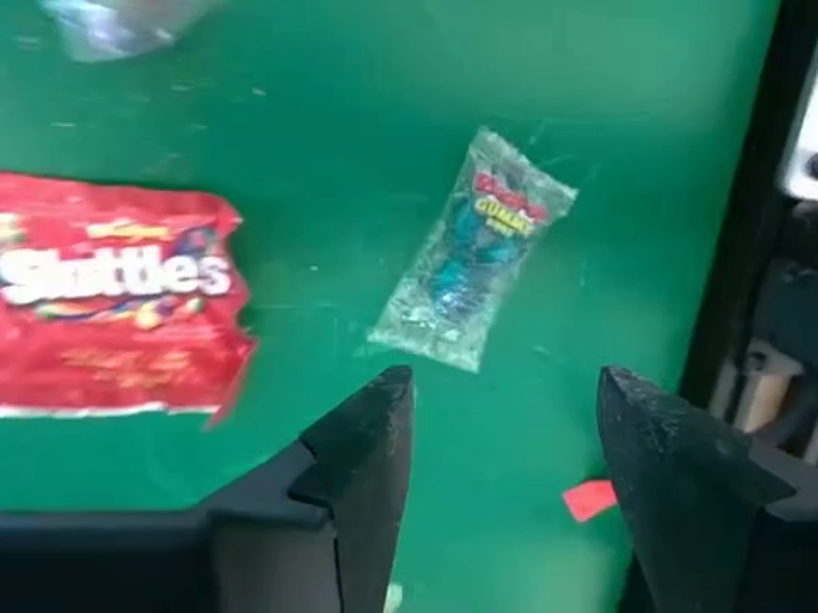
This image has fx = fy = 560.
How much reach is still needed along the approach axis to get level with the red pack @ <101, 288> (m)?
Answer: 0.048 m
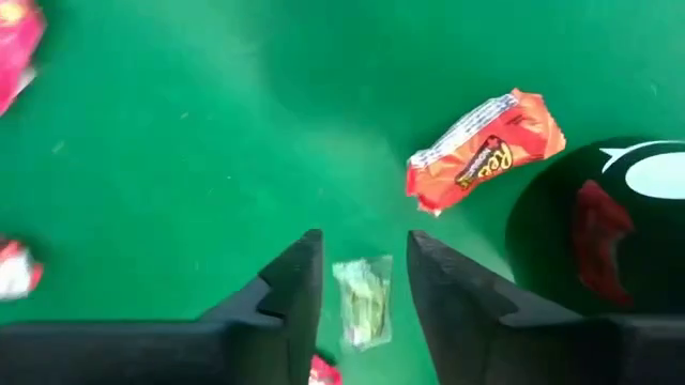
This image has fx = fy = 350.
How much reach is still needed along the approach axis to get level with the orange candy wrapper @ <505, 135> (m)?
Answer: 0.067 m
